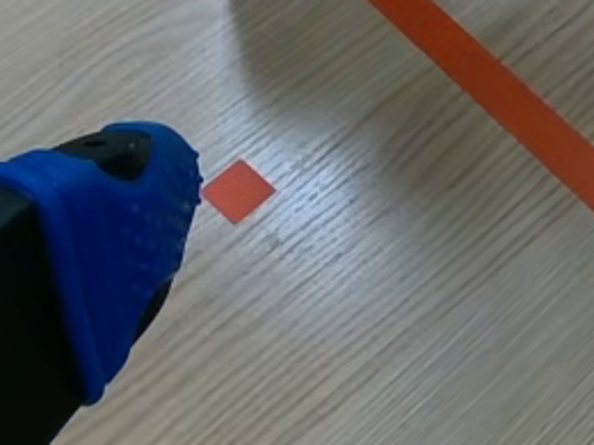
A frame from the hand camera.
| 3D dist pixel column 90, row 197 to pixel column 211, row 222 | 24 centimetres |
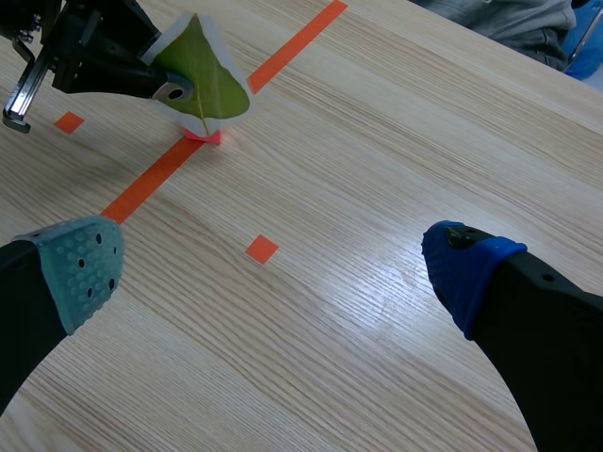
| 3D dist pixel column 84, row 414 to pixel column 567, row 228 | 42 centimetres |
